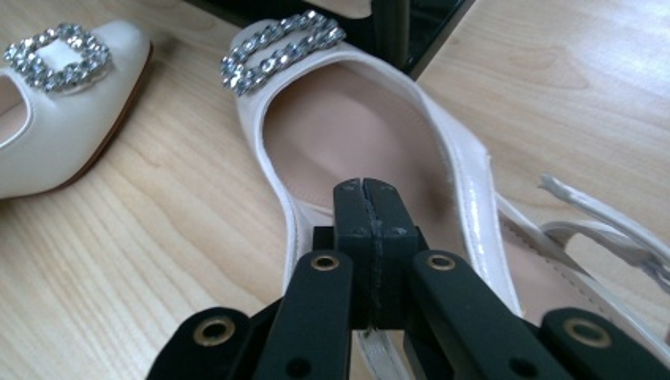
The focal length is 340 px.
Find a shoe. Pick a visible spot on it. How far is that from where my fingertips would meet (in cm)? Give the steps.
Where the fingertips would meet: at (361, 209), depth ≈ 11.2 cm
Shoe: at (70, 75), depth ≈ 17.5 cm
Forward = object depth − fingertip depth = 17.5 − 11.2 = 6.3 cm
Right of the fingertips ≈ -14.4 cm
Down from the fingertips ≈ -6.5 cm
Total distance = √(forward² + right² + down²) = √(6.3² + (-14.4)² + (-6.5)²) = 17.0 cm
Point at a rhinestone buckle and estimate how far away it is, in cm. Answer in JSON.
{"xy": [242, 78], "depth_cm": 16.3}
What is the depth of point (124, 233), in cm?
18.4
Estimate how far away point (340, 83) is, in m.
0.171
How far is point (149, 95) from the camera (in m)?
0.219
